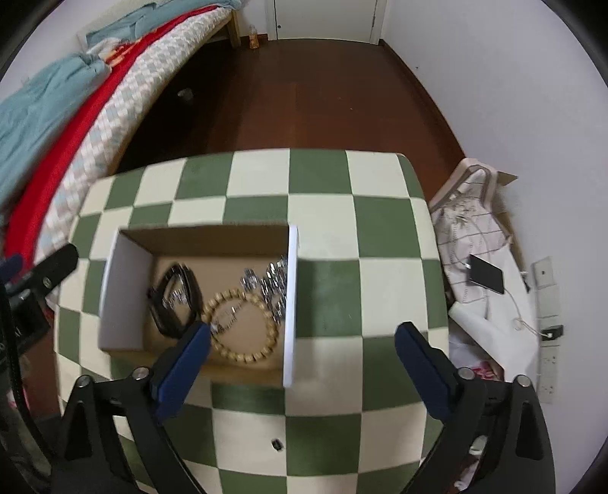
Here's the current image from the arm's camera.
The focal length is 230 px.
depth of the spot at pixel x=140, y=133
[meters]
0.944 m
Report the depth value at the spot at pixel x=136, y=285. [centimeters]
21.1 cm
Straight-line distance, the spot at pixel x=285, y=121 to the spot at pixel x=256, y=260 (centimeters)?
92.3 cm
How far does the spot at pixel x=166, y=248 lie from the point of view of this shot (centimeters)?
22.6 cm
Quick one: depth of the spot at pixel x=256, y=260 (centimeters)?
24.5 cm
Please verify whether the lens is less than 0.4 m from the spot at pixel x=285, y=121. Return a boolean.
false
